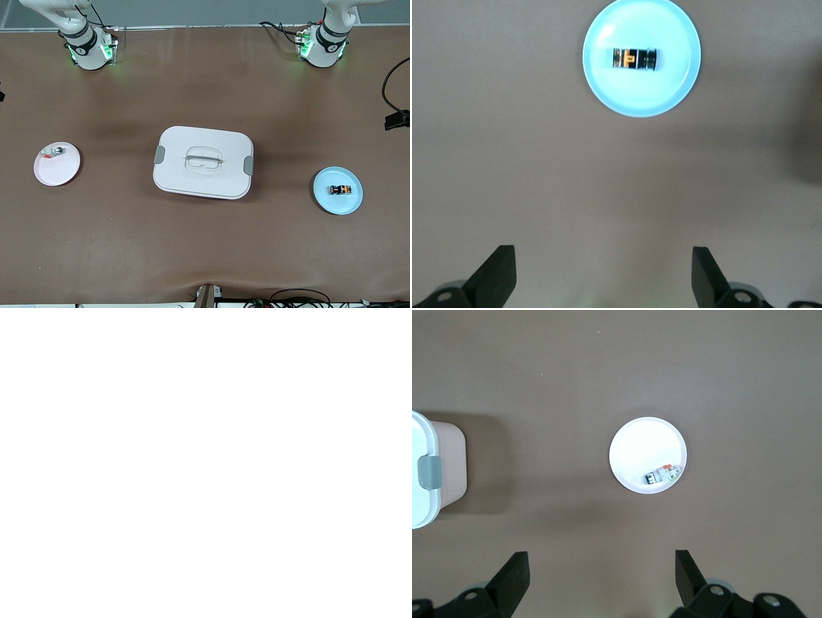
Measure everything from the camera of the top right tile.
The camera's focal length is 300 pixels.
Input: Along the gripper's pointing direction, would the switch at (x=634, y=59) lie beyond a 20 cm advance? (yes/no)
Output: Yes
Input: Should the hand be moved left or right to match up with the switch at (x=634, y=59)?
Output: From what I can see, right.
